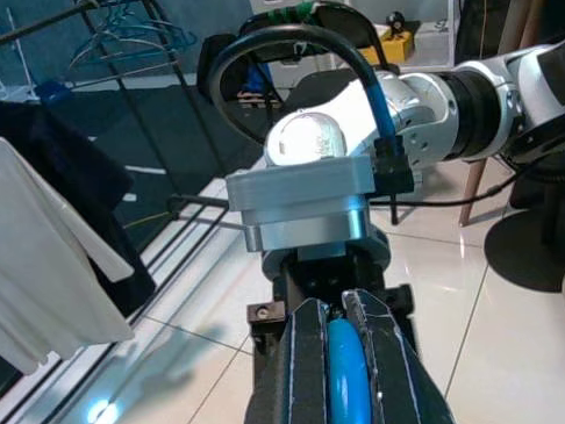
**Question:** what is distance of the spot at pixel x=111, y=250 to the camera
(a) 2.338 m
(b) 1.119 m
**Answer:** (b)

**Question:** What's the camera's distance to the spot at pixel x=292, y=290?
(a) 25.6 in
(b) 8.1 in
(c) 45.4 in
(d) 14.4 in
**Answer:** (b)

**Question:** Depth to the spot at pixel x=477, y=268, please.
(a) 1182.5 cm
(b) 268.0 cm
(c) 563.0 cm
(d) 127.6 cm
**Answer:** (d)

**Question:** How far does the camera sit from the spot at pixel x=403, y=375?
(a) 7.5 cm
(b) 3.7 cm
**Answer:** (a)

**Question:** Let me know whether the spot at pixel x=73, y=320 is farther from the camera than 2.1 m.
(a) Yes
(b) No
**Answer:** (b)

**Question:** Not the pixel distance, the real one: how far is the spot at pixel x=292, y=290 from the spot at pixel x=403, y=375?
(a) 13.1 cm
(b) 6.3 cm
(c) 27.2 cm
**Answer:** (a)

